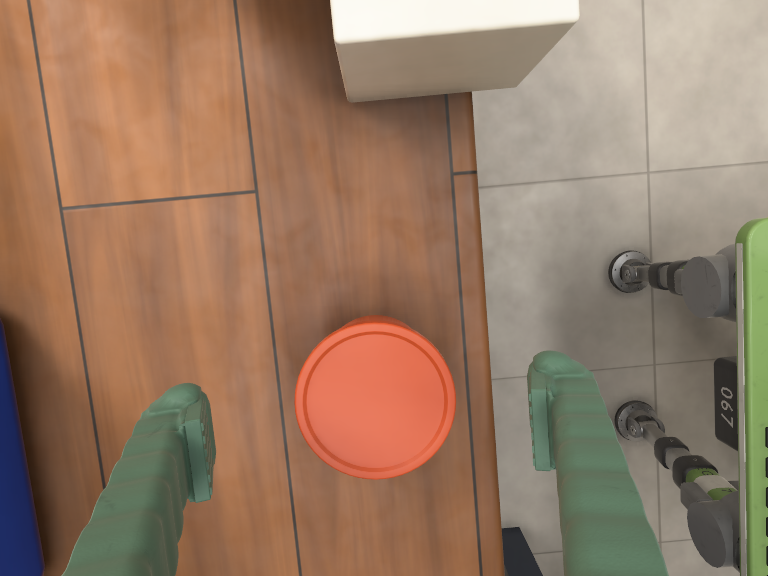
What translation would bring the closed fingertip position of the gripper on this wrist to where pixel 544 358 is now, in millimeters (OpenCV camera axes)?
(74, -26, -17)

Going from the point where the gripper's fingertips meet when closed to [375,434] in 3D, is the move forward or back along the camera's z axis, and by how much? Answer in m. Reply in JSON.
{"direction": "forward", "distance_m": 0.063}

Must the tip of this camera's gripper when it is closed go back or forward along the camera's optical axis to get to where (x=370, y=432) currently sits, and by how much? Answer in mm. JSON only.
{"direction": "forward", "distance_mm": 63}

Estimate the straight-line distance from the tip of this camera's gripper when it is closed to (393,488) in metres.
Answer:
0.18

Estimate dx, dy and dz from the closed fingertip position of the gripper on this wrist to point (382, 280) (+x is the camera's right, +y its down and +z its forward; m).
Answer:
(0.005, -0.061, 0.133)

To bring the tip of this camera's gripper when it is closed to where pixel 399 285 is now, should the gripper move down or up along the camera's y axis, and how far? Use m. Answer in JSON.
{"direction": "up", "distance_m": 0.057}

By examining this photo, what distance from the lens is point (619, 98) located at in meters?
1.11

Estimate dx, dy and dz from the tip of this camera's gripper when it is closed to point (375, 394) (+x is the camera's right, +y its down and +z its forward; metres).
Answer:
(0.001, 0.006, 0.061)

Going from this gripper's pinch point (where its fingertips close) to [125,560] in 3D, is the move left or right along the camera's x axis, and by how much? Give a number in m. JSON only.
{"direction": "left", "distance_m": 0.050}

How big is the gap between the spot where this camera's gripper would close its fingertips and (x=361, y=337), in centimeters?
6.4

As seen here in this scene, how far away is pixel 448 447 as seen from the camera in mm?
374

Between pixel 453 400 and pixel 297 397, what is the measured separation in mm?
91

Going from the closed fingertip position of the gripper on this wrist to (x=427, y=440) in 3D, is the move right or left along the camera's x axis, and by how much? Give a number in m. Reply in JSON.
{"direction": "right", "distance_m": 0.032}

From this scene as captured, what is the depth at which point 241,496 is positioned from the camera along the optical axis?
0.38 meters

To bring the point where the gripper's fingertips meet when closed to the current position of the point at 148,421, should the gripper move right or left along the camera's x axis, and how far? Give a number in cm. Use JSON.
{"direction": "left", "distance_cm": 8.6}

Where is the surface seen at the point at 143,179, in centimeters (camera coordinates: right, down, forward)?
(-17.1, -7.7, 35.0)

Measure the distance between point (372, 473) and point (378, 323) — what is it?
0.09 metres

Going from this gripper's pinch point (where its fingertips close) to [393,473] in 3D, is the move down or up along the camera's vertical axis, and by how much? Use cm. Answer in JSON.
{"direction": "down", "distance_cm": 5.4}

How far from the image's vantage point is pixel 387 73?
0.949 ft
